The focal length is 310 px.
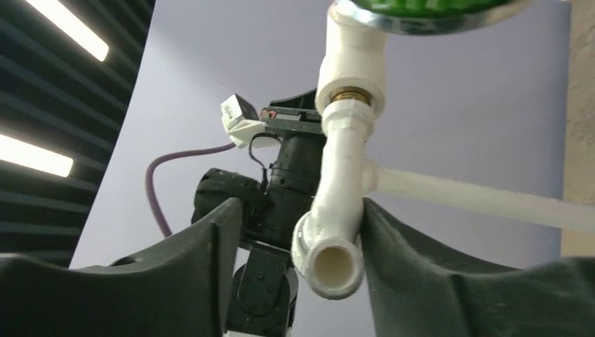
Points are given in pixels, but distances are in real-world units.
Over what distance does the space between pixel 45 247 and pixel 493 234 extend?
275.0cm

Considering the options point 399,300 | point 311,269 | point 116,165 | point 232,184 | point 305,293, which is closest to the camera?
point 399,300

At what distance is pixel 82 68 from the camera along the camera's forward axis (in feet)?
7.12

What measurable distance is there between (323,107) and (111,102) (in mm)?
2814

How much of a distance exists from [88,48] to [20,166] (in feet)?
3.05

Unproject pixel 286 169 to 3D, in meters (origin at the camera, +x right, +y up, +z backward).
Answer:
(-0.016, 0.004, -0.300)

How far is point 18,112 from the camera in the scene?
1.85 meters

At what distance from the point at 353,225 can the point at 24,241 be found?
106.80 inches

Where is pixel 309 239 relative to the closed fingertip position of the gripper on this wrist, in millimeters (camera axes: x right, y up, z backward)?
(4, -13, 21)

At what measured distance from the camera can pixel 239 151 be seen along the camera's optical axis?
0.65m

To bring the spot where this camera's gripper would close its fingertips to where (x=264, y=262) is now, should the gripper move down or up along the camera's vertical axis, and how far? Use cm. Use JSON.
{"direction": "down", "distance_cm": 6.4}

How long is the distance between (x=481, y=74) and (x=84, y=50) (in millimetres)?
2572

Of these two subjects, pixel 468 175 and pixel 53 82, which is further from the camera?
pixel 53 82

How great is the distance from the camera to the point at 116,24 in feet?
7.67

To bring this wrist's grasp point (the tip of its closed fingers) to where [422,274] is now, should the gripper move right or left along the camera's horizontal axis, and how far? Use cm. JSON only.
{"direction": "right", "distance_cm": 3.0}

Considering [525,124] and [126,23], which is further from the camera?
[126,23]

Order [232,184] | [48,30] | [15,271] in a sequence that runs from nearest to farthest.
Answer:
[15,271] → [232,184] → [48,30]

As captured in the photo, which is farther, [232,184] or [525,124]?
[525,124]

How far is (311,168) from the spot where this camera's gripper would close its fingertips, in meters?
0.15

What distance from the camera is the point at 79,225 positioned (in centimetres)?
237.6

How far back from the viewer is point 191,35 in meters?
0.73

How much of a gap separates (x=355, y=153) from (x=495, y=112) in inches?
23.03

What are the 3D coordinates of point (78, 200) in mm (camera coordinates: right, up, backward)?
(-1730, -205, -2316)

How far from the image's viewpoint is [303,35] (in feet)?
2.25

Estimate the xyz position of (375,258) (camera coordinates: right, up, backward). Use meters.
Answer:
(0.028, -0.033, -0.119)

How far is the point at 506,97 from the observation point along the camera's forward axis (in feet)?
1.97

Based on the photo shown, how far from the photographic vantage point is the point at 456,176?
58.1cm
